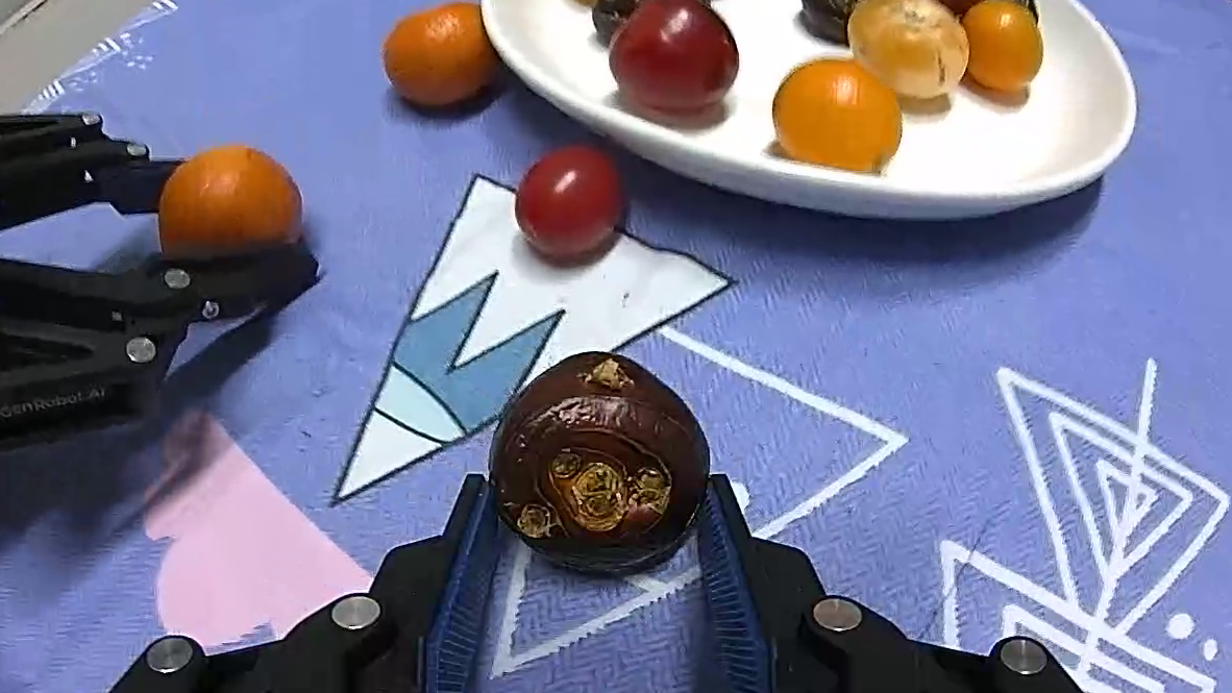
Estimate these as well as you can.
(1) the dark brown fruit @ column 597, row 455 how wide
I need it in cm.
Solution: 4.2 cm
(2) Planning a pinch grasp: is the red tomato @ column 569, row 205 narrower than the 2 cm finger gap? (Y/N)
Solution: N
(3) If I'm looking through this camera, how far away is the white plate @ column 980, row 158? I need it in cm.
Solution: 17.9 cm
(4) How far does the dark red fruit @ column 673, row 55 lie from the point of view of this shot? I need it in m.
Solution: 0.171 m
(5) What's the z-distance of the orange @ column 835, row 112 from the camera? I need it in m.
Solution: 0.155 m
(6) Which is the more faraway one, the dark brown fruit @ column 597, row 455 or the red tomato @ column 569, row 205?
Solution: the red tomato
